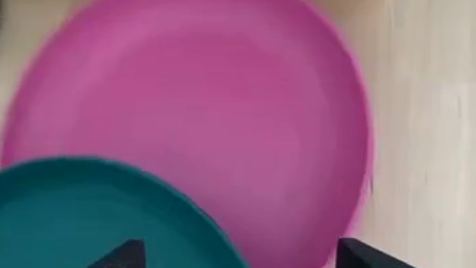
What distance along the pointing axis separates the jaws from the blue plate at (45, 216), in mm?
approx. 91 mm

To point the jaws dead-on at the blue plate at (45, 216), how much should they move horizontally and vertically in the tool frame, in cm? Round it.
left 8 cm; down 3 cm

